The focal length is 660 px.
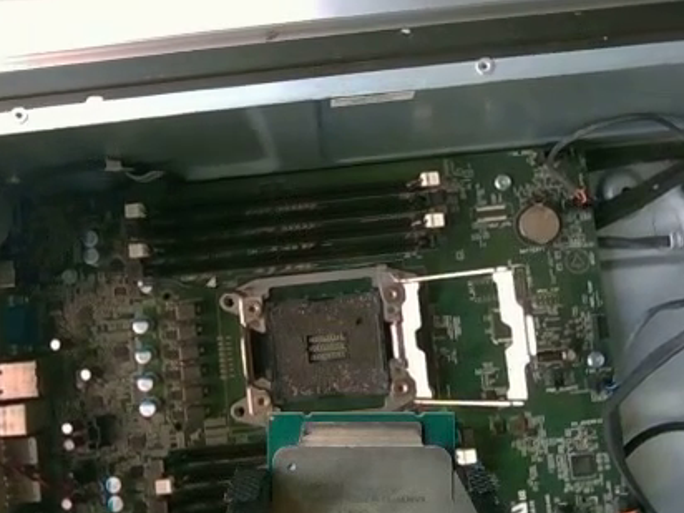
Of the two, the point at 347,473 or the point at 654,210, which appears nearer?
the point at 347,473

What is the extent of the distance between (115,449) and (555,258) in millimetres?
243

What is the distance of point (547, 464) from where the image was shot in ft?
1.094

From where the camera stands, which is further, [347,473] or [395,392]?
[395,392]

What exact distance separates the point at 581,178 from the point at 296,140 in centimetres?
15.6

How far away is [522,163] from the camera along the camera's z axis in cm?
34.2

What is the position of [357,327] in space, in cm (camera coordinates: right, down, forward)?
(0.8, 3.6, 33.3)

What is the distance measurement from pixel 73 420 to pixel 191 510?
0.245 feet

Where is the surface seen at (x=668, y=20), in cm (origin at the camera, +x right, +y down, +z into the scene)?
(9.6, -6.9, 19.4)

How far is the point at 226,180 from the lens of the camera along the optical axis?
341 millimetres

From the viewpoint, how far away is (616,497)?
1.091ft

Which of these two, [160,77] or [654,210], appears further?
[654,210]

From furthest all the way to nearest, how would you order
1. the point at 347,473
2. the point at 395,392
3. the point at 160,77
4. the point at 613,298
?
the point at 613,298 > the point at 395,392 > the point at 160,77 > the point at 347,473

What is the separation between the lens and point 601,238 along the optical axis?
0.352m

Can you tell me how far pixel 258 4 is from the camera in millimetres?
368

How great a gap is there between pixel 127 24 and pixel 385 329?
22.4 centimetres

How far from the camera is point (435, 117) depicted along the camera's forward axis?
26.9cm

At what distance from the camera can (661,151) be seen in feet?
1.171

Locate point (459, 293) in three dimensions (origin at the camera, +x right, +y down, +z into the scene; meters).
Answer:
(0.059, 0.018, 0.338)

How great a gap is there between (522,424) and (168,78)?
243 mm

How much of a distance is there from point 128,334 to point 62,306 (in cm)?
3.8

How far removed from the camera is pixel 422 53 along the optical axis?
7.61 inches

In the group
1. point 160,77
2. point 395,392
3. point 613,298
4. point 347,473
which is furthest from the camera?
point 613,298
